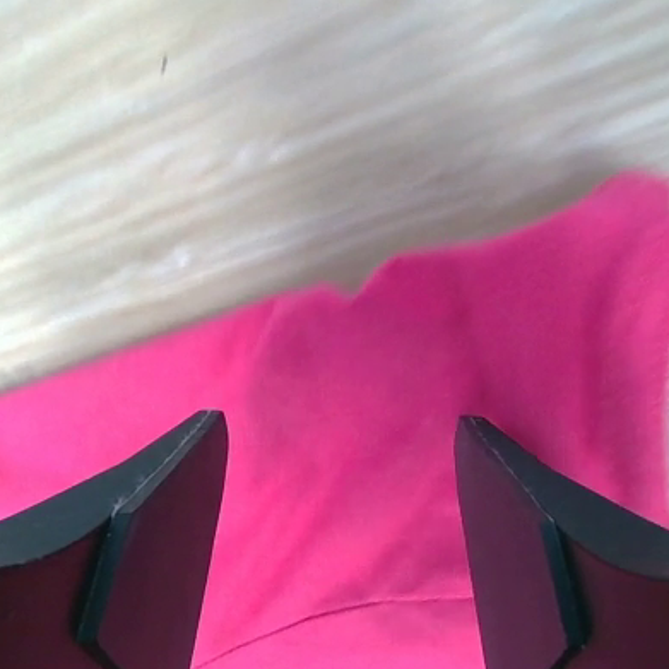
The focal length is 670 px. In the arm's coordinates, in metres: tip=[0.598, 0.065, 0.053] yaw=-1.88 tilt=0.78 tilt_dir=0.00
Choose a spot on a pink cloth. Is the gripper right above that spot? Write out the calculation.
Pink cloth: at (339, 639)
Where the gripper would land: (366, 404)
Gap right in the image ≈ -0.008 m
Gap up in the image ≈ -0.070 m
Image right, in the arm's axes = (cos(yaw), sin(yaw)) = (cos(-1.88), sin(-1.88)) = (-0.304, -0.953)
Image up, in the arm's axes = (-sin(yaw), cos(yaw)) = (0.953, -0.304)
Move = gap right · image right + gap up · image up = -0.008 · (-0.304, -0.953) + (-0.070) · (0.953, -0.304) = (-0.064, 0.029) m
New position = tip + move = (0.598, 0.065) + (-0.064, 0.029) = (0.534, 0.094) m
Length of the move = √((-0.064)² + 0.029²) = 0.070 m
Lined up (within 0.02 m)? 0.070 ≥ 0.02, so no
